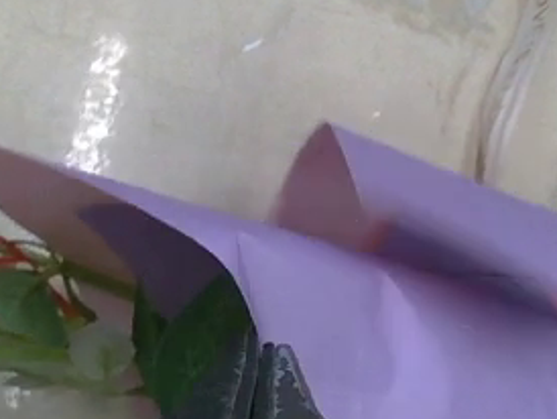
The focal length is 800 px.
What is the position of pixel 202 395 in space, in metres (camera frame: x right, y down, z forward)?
(-0.011, 0.026, 0.111)

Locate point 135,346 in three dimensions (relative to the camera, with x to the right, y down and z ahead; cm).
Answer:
(-5.0, 4.9, 28.1)

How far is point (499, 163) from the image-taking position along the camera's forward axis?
343mm

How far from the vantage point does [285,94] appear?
0.325 meters

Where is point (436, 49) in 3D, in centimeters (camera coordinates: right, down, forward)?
(7.0, -7.0, 34.8)

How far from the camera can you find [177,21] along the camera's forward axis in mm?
320

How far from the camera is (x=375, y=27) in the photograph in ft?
1.125

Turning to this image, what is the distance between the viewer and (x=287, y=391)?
113mm

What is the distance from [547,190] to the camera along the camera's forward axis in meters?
0.347

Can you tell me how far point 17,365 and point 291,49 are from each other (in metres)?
0.163

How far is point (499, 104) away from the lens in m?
0.350

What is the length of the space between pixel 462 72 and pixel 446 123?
2.6cm

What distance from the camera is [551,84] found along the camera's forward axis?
0.360m

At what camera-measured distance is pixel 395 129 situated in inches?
13.15
